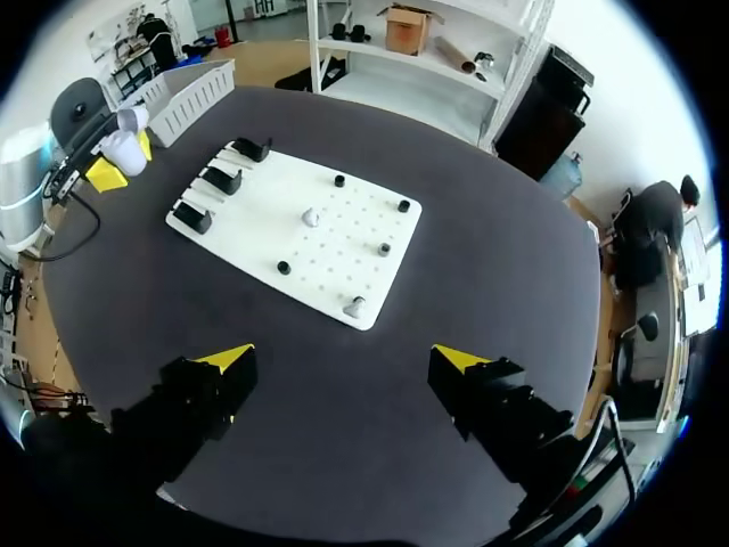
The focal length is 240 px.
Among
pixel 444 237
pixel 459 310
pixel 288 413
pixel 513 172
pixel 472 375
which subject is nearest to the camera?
pixel 472 375

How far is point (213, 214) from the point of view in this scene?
0.26 m

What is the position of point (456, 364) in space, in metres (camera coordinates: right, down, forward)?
(0.041, 0.038, 0.081)

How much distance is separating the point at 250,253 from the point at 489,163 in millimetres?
370

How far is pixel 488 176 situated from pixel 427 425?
341mm

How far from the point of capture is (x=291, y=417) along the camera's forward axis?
0.618 feet

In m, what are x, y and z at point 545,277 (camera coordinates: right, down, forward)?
(0.265, 0.016, 0.249)

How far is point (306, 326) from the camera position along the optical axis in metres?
0.22

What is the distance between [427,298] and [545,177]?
1.59m

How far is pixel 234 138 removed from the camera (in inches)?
12.45

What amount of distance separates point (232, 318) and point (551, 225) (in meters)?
0.46

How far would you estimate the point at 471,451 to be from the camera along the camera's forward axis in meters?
0.17

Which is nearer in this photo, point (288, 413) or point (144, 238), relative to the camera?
point (288, 413)

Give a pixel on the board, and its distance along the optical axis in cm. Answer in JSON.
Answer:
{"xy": [268, 248], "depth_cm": 24.2}

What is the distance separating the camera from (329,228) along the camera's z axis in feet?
0.83

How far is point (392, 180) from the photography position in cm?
28.6

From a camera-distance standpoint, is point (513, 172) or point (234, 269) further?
point (513, 172)

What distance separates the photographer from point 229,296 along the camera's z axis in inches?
8.89
